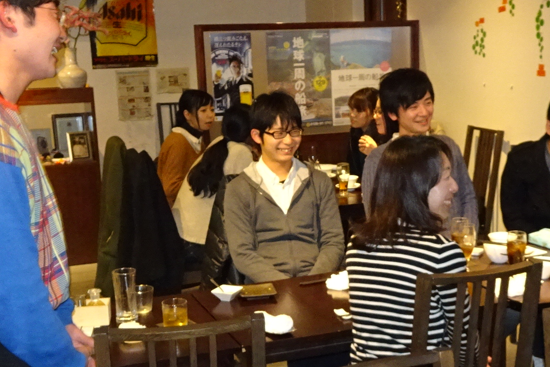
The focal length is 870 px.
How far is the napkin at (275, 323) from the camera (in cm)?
261.4
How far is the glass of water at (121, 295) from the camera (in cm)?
273.4
